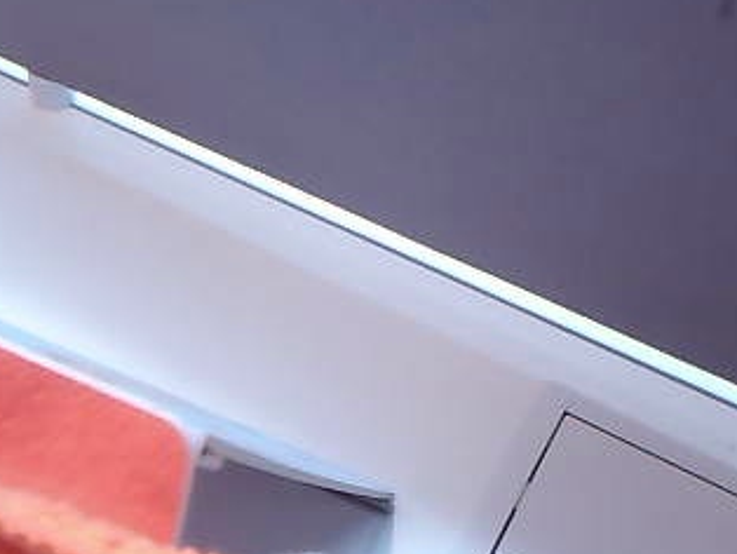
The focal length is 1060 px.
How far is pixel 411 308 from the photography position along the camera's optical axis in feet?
1.632

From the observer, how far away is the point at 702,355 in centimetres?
45.6

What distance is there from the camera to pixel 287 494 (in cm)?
41.6

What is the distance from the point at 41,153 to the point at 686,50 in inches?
13.09

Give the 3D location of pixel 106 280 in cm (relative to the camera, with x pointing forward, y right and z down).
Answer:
(49.0, -12.0, 0.2)

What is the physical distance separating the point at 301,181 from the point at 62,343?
0.442ft

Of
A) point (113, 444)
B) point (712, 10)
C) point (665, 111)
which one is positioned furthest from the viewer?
point (665, 111)

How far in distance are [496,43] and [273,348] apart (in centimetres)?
16.5

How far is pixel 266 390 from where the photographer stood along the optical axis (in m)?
0.455

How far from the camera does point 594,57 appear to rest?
0.391 meters

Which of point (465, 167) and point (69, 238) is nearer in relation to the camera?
point (465, 167)

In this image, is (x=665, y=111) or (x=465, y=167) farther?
(x=465, y=167)

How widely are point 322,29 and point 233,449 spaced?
6.99 inches

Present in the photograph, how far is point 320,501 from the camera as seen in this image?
0.416 metres

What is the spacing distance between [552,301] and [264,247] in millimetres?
140

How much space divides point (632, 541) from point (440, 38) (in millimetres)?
209

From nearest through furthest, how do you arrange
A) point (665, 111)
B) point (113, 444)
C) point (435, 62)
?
point (113, 444), point (665, 111), point (435, 62)

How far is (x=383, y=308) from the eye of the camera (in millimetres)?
495

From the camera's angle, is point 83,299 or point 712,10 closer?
point 712,10

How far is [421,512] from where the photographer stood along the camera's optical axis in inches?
16.61

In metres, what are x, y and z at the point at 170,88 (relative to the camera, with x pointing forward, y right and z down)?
(0.517, -0.097, -0.093)

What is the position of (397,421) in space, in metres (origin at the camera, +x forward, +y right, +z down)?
(0.451, 0.012, 0.060)

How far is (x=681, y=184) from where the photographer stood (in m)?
0.408
